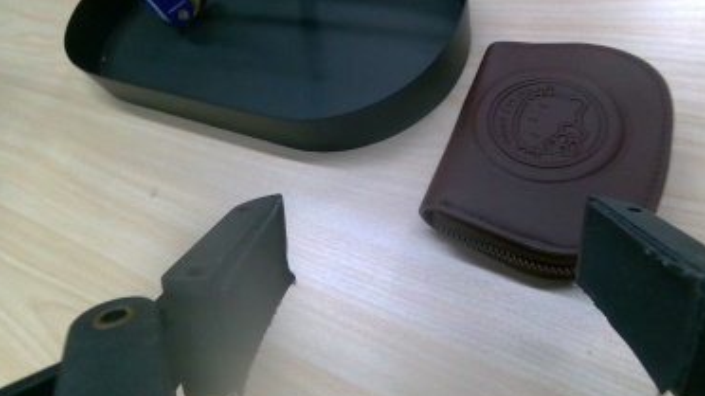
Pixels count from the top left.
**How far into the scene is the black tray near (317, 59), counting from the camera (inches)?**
Around 10.2 in

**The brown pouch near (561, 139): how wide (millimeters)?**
Around 84 mm

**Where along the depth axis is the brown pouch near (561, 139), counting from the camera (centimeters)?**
Around 16.9 cm

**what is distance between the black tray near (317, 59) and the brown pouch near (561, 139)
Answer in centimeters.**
Around 16.1 cm

